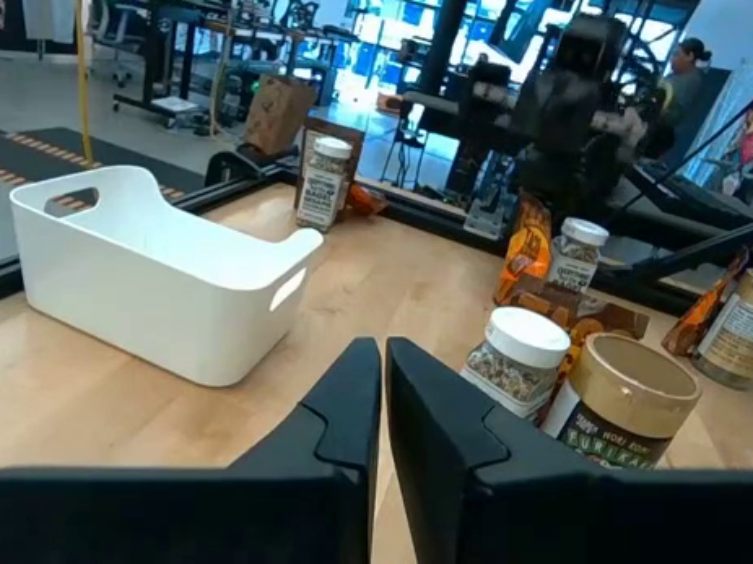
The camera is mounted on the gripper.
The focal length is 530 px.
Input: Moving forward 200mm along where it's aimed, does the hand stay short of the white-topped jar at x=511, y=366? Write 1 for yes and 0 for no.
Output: 0
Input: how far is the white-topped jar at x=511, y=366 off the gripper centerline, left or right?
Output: right 85mm
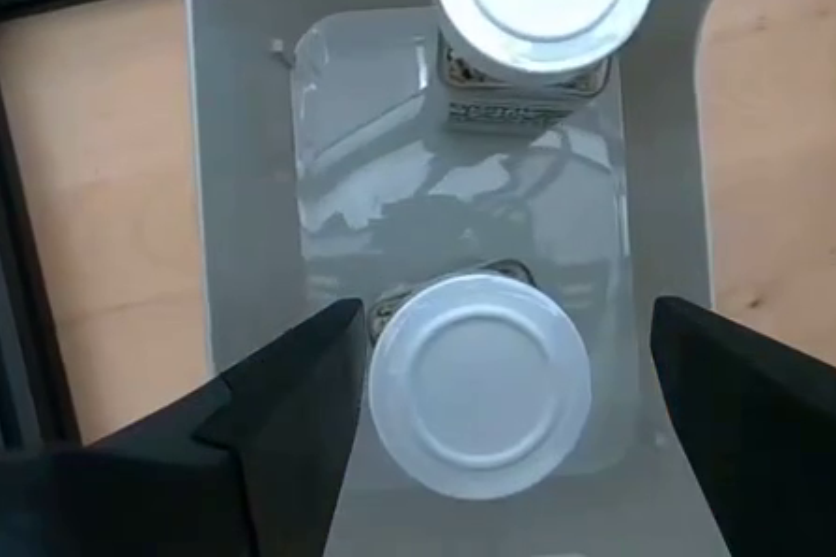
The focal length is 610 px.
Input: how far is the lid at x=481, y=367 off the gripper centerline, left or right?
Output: left 3mm
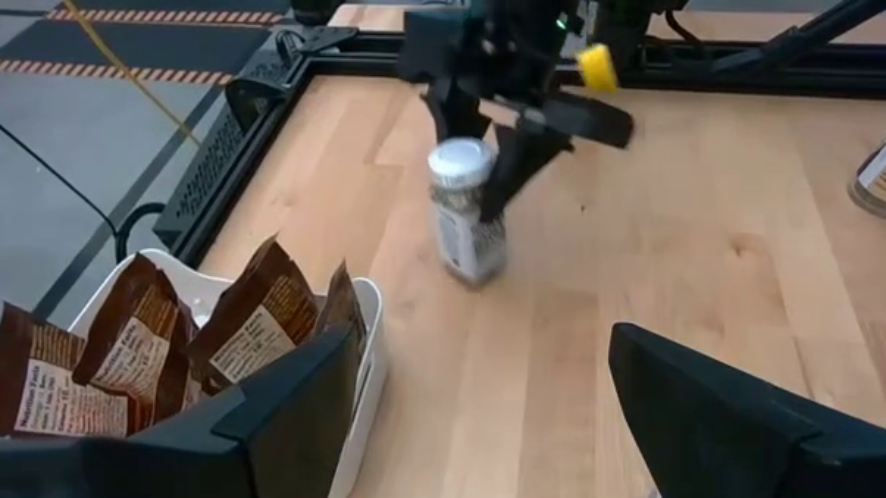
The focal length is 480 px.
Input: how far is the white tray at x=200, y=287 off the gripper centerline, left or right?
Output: left 189mm
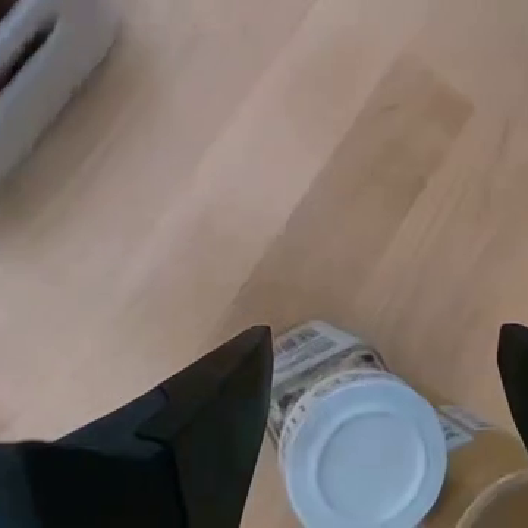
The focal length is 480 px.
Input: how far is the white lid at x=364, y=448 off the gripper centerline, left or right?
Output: left 3mm
